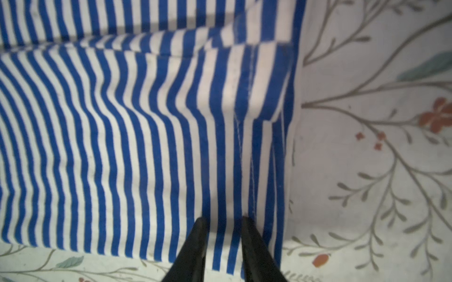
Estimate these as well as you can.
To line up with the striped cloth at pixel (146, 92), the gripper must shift left.
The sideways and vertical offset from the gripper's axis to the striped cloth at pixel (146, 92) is 39 mm to the left and 70 mm up.
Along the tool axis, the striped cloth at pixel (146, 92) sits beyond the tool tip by 21 mm.
